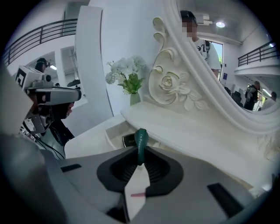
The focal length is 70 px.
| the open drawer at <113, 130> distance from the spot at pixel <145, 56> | 34.0 centimeters |
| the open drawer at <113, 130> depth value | 21.2 centimeters |
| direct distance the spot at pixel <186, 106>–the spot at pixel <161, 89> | 10.0 centimeters |
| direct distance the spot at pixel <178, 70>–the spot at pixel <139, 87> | 16.6 centimeters |
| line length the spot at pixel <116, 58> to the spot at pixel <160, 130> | 53.7 centimeters |
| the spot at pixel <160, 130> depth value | 15.6 centimeters |
